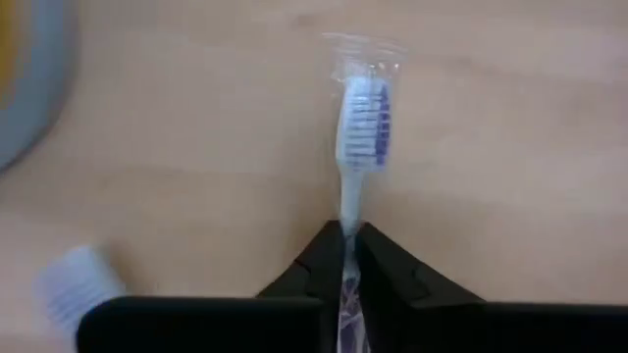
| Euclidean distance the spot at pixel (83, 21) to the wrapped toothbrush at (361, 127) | 3.7 in. |
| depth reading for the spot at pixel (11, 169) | 3.8 in. |
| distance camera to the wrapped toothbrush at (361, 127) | 3.7 in. |
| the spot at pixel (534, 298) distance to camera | 4.2 in. |
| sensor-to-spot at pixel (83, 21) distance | 3.9 in. |
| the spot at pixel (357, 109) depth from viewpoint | 3.7 in. |
